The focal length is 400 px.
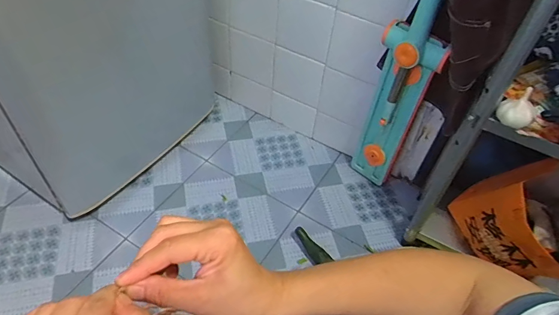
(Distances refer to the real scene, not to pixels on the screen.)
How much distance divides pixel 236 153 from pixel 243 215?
8.17 inches

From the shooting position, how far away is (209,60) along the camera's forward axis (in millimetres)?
1127

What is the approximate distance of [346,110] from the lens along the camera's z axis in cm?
104.9

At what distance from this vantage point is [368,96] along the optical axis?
0.97m

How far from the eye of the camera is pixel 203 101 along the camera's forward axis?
3.787 feet

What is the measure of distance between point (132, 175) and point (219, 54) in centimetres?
42.4

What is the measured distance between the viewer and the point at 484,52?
2.188 feet

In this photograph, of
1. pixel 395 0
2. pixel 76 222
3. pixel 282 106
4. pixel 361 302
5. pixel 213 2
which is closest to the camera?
pixel 361 302

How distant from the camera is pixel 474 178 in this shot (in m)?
1.18

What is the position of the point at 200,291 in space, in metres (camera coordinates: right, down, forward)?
(-0.058, 0.099, 0.291)

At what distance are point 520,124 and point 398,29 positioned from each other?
0.995 feet

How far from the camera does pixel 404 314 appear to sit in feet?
1.18

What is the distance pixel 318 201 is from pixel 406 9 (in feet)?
1.65

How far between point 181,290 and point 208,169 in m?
0.80

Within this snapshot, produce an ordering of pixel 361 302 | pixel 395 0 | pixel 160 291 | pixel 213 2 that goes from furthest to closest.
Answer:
pixel 213 2
pixel 395 0
pixel 361 302
pixel 160 291

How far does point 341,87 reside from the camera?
100.9 cm

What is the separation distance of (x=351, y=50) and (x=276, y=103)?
333mm

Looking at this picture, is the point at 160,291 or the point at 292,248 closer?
the point at 160,291

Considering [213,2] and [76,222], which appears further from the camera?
[213,2]

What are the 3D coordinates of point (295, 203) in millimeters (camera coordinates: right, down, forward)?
(41, 119, 1025)

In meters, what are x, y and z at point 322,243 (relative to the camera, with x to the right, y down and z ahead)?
(0.104, 0.208, 0.959)

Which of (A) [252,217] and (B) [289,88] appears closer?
(A) [252,217]

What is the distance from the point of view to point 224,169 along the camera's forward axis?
3.549 feet
